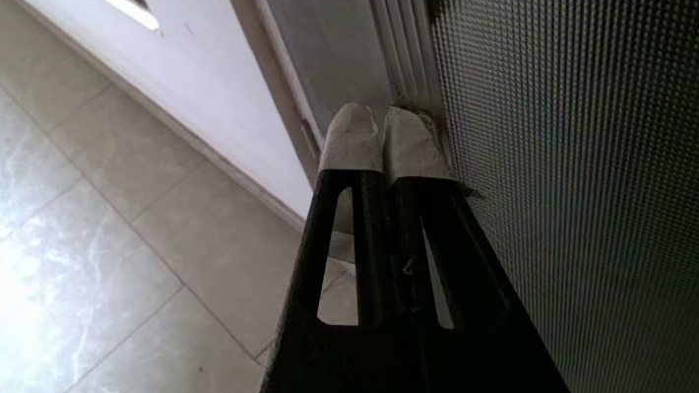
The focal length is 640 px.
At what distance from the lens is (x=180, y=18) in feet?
3.743

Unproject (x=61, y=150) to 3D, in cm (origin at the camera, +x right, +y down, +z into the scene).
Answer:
(-89.7, -14.4, 194.0)

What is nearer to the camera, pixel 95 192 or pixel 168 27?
pixel 168 27

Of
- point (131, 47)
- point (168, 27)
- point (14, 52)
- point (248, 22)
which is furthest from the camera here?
point (14, 52)

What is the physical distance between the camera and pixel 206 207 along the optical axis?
1.672 metres

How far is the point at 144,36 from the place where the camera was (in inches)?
56.25

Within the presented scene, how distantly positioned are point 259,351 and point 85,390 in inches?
16.45

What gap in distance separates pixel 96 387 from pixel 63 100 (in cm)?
106.4

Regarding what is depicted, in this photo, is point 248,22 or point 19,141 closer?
point 248,22

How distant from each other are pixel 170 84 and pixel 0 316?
2.447 feet

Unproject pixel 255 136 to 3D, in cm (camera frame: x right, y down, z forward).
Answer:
(-19.8, -12.6, 131.8)

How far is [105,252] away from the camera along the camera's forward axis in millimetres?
1663

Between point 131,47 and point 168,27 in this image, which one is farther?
point 131,47

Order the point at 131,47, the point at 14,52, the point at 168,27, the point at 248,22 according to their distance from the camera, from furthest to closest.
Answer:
the point at 14,52 > the point at 131,47 > the point at 168,27 > the point at 248,22

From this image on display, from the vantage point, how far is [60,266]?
65.80 inches

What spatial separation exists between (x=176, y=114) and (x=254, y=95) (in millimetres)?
678

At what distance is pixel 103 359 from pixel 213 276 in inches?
12.14

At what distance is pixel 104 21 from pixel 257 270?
0.761m

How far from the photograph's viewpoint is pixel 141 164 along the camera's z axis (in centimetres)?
182.2

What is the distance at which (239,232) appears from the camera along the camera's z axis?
1.596 metres

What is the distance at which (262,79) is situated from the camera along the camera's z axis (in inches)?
41.16

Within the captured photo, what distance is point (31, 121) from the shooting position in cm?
206.2

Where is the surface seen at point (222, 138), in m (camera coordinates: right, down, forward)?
(-0.311, -0.142, 1.541)
